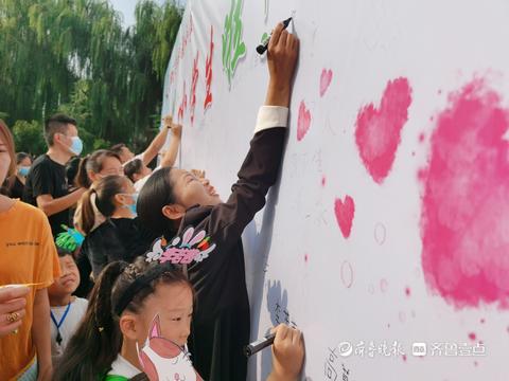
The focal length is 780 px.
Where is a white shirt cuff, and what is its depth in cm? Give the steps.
Position in the image: (271, 118)
Edge pixels: (257, 123), (287, 111)
Apparent size = √((287 − 257)² + (123 − 111)²) = 32 px
Physical size ≈ 10.8 cm
Depth = focal length × physical size ÷ apparent size = 780 × 10.8 ÷ 32 = 263.2 cm
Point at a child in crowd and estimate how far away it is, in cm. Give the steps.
Position in the image: (65, 305)
Edge pixels: (54, 365), (69, 253)
Apparent size = √((69 − 54)² + (365 − 253)²) = 113 px
Physical size ≈ 46.9 cm
Depth = focal length × physical size ÷ apparent size = 780 × 46.9 ÷ 113 = 323.7 cm
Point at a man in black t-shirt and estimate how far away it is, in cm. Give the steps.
Position in the image: (54, 173)
Edge pixels: (53, 235), (62, 114)
Apparent size = √((62 − 53)² + (235 − 114)²) = 121 px
Physical size ≈ 71.5 cm
Depth = focal length × physical size ÷ apparent size = 780 × 71.5 ÷ 121 = 460.9 cm
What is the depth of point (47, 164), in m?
4.538
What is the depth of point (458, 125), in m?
1.724
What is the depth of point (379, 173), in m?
1.947
